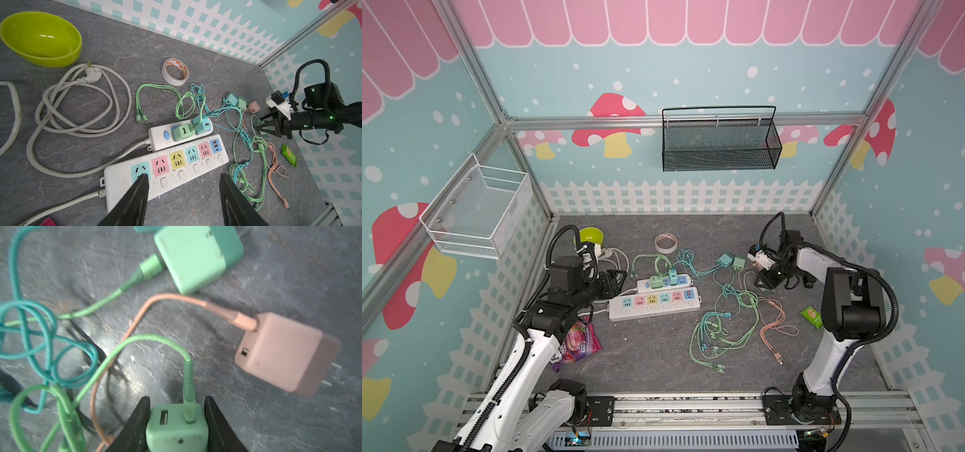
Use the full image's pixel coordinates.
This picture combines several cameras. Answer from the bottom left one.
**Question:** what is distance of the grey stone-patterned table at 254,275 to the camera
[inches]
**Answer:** Looks like 4.0 inches.

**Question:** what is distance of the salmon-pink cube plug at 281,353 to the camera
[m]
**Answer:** About 0.081 metres from the camera.

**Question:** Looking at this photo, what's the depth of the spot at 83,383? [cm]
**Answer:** Roughly 11.1 centimetres.

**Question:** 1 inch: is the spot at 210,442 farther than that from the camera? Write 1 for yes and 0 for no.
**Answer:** 1

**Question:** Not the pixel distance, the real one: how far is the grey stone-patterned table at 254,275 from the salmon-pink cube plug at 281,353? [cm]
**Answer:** roughly 6.0 centimetres

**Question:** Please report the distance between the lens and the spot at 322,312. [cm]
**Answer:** It's roughly 10.2 centimetres from the lens.

